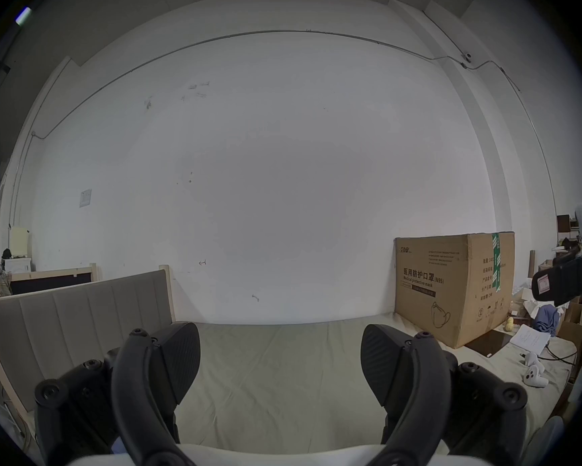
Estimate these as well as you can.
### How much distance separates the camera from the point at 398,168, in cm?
120.4

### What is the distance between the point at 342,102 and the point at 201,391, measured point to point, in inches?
73.0

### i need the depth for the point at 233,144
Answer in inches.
46.4

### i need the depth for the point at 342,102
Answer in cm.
122.4

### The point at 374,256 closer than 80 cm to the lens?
no

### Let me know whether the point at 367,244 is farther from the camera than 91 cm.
yes

